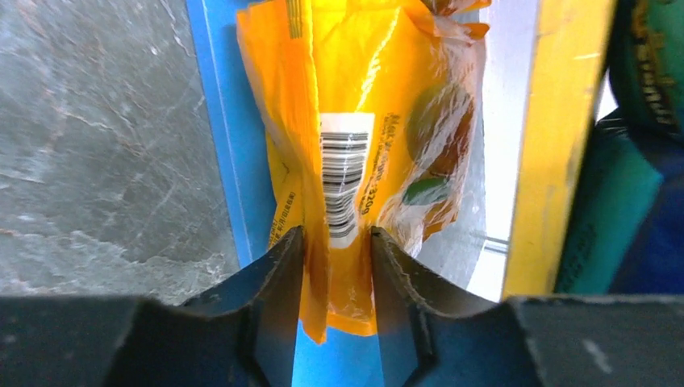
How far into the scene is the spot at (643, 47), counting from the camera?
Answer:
86 millimetres
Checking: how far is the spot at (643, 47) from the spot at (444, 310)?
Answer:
83 millimetres
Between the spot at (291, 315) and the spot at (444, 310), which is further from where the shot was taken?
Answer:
The spot at (291, 315)
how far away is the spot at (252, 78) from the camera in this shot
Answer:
133 millimetres
